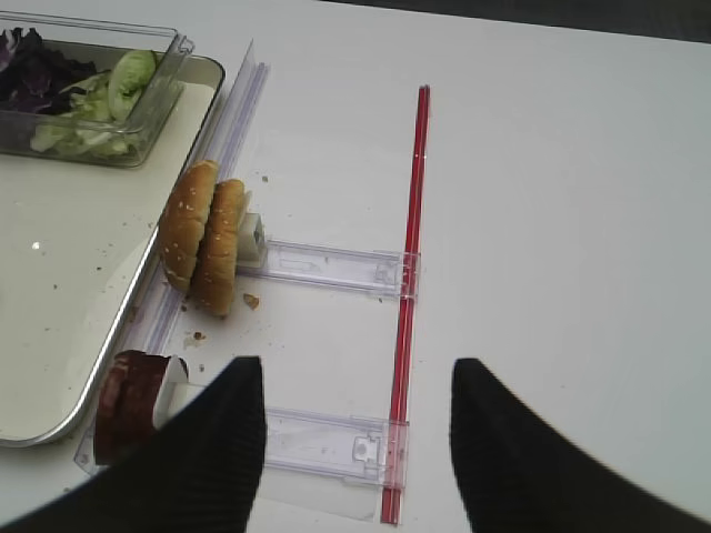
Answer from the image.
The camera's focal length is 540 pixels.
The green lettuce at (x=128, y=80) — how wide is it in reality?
About 3.0 centimeters.
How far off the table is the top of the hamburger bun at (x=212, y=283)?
About 7.8 centimeters.
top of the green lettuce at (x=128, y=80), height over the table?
About 4.8 centimeters.
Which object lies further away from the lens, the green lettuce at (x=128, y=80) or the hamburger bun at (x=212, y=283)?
The green lettuce.
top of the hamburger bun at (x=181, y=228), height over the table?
About 9.5 centimeters.
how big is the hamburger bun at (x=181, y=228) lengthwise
About 7.3 centimeters.
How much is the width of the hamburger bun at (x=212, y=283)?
About 2.1 centimeters.
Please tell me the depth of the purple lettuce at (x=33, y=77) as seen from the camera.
About 46.5 centimeters.
